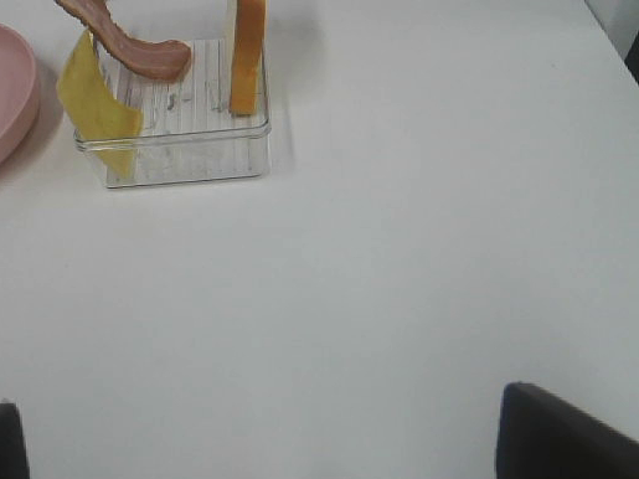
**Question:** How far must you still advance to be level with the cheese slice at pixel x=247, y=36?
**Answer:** 35.8 cm

